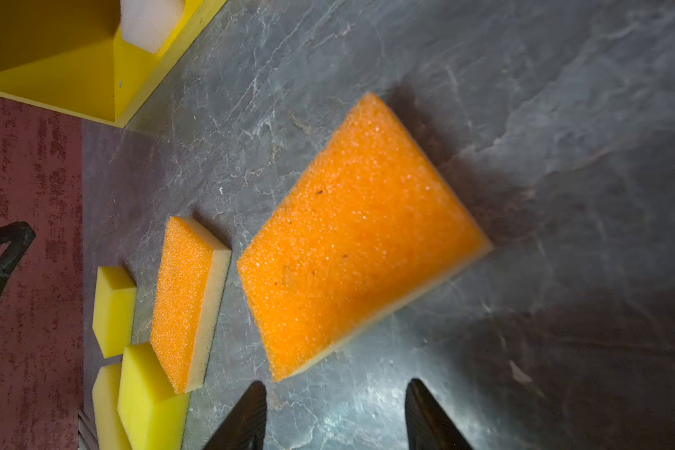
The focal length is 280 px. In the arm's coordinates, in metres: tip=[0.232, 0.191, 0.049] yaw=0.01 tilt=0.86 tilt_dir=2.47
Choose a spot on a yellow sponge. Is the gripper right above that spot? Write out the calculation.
Yellow sponge: pixel (116, 288)
Going straight down, the gripper lands at: (384, 364)
Gap right in the picture ~ -0.345 m
Gap up in the picture ~ 0.003 m
Picture right, in the arm's axes = (cos(yaw), sin(yaw)) = (cos(0.01), sin(0.01)) = (1.000, 0.010)
Picture up, in the arm's axes = (-sin(yaw), cos(yaw)) = (-0.010, 1.000)
Move = gap right * picture right + gap up * picture up = -0.345 * (1.000, 0.010) + 0.003 * (-0.010, 1.000) = (-0.345, 0.000) m
Goal = tip + move = (0.232, 0.191) + (-0.345, 0.000) = (-0.113, 0.191) m
Distance to move = sqrt((-0.345)**2 + 0.000**2) = 0.345 m
Lined up (within 0.02 m)? 0.345 >= 0.02, so no
